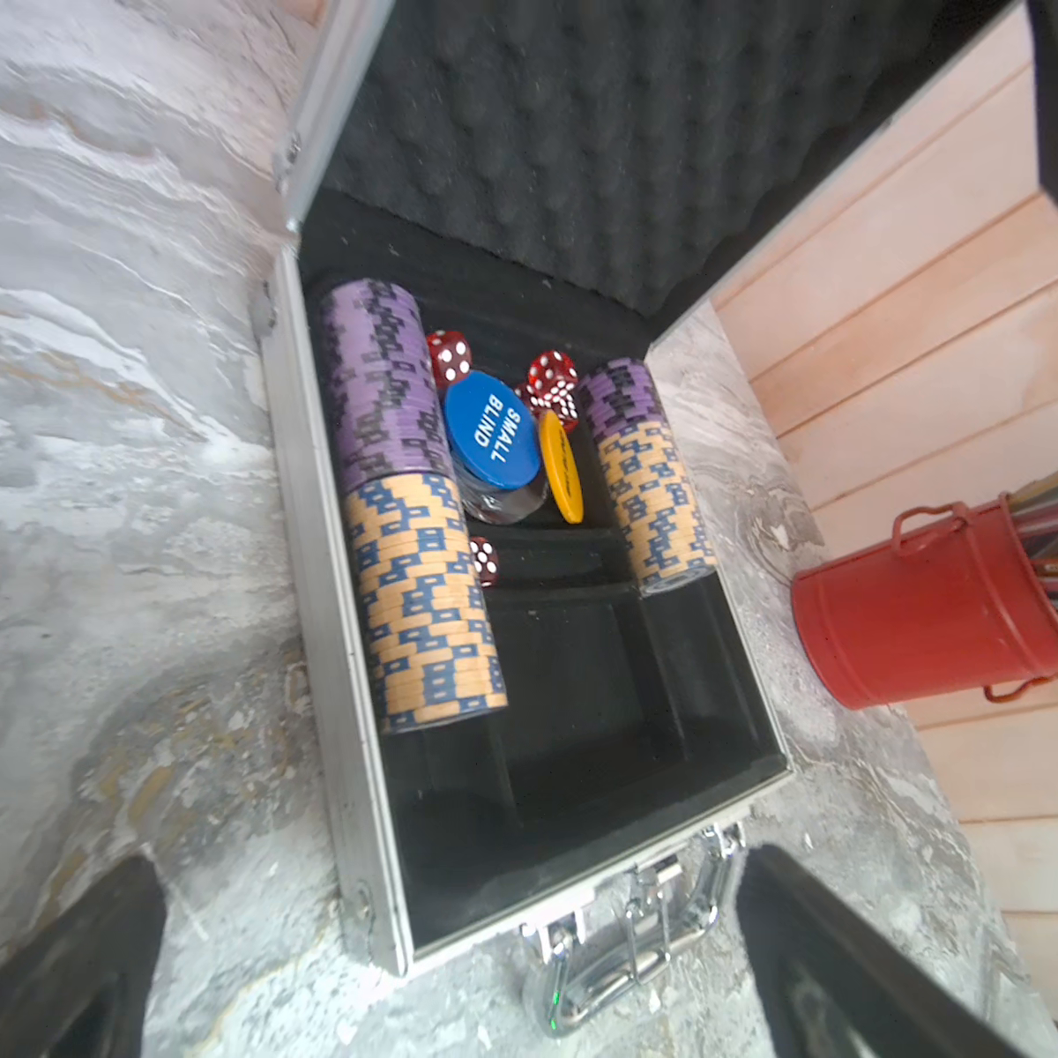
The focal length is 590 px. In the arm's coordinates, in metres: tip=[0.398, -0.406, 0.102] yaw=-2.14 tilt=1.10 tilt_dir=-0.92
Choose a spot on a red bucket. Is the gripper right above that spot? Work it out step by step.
Red bucket: at (928, 614)
Spot straight below the gripper: (273, 889)
Error right in the image ≈ 0.323 m
Error up in the image ≈ 0.125 m
Image right, in the arm's axes = (cos(yaw), sin(yaw)) = (cos(-2.14), sin(-2.14)) = (-0.539, -0.842)
Image up, in the arm's axes = (-sin(yaw), cos(yaw)) = (0.842, -0.539)
Move = error right · image right + error up · image up = 0.323 · (-0.539, -0.842) + 0.125 · (0.842, -0.539) = (-0.069, -0.339) m
New position = tip + move = (0.398, -0.406) + (-0.069, -0.339) = (0.329, -0.745) m
Length of the move = √((-0.069)² + (-0.339)²) = 0.346 m
Lined up (within 0.02 m)? 0.346 ≥ 0.02, so no
